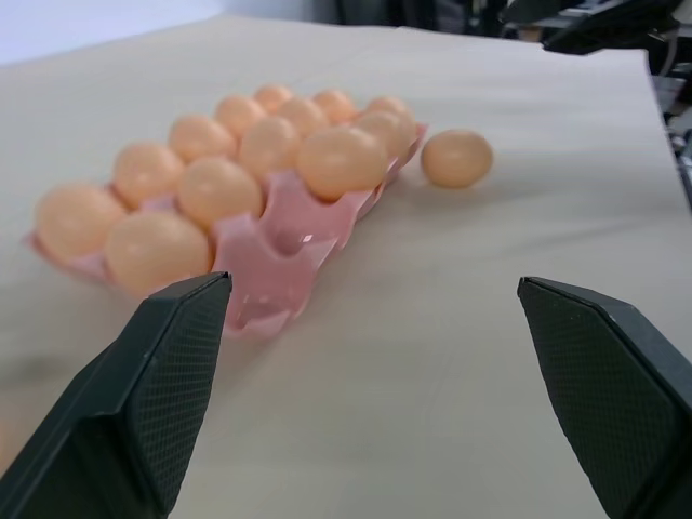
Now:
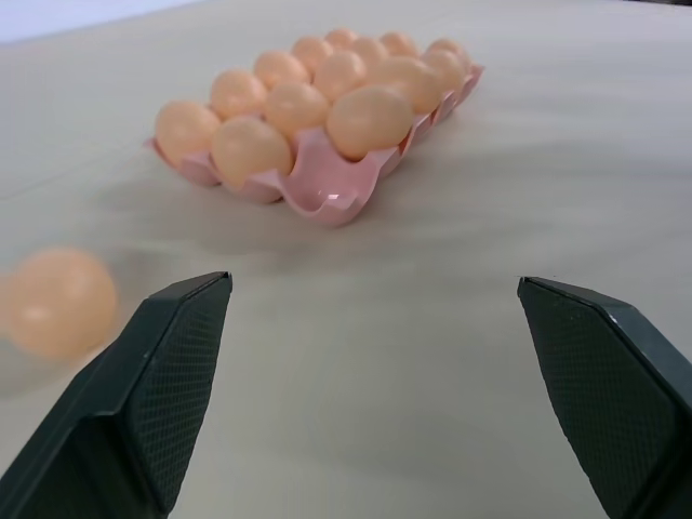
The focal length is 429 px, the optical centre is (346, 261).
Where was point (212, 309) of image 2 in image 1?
on the gripper
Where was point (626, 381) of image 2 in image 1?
on the gripper
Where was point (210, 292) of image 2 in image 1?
on the gripper
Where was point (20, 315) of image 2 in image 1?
out of view
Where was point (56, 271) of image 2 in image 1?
out of view
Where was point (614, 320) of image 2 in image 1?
on the gripper
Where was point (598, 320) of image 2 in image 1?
on the gripper
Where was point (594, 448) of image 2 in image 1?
on the gripper
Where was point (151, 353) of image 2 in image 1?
on the gripper
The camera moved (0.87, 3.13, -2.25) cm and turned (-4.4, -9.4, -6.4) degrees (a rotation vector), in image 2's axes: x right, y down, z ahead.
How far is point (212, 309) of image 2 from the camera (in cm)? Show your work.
Match in image 1: it moves with the camera, so can't triangulate
Depth ≈ 8.9 cm
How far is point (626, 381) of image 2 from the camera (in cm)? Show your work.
Match in image 1: it moves with the camera, so can't triangulate
Depth ≈ 6.5 cm
